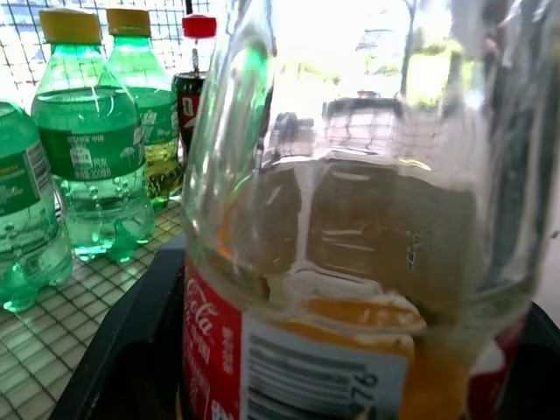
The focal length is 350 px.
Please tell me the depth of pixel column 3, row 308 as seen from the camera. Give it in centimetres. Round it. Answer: 21
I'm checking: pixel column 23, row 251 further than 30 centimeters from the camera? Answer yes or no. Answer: No
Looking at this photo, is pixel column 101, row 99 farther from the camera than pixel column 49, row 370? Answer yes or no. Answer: Yes
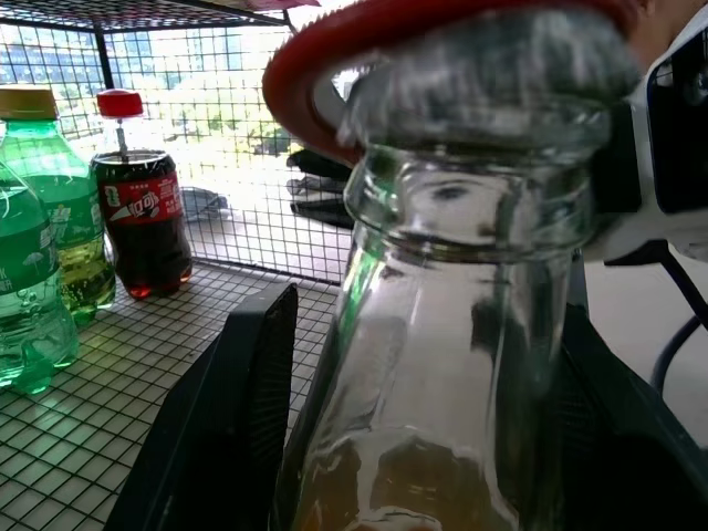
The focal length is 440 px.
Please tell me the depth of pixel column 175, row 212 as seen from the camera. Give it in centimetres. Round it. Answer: 35
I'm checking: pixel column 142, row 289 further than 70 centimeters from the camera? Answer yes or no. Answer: No
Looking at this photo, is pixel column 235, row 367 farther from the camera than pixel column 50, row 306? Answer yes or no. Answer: No
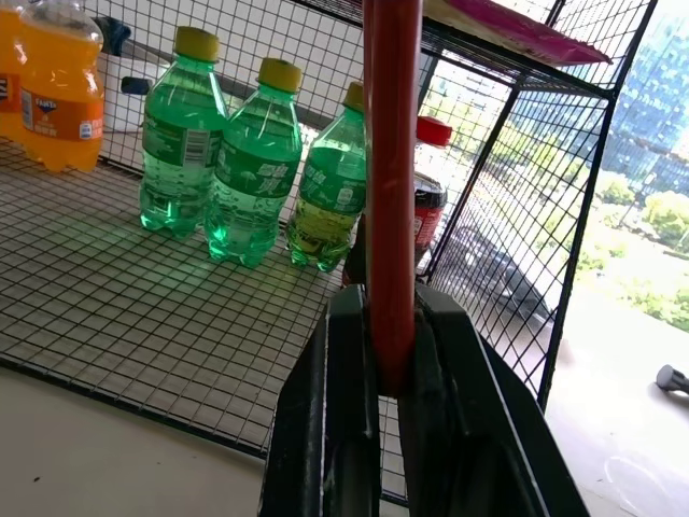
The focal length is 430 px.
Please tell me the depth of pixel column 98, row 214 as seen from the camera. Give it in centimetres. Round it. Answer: 35
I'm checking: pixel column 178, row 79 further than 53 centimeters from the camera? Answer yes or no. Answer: No
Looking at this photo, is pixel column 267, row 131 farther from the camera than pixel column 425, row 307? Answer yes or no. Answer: Yes
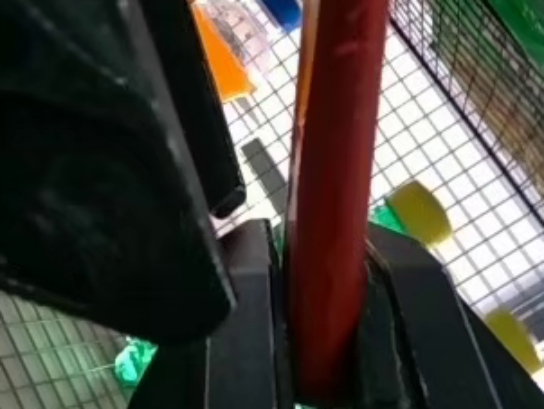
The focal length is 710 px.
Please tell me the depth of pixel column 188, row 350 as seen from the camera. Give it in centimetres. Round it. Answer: 7
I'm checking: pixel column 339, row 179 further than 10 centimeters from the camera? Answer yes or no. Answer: No
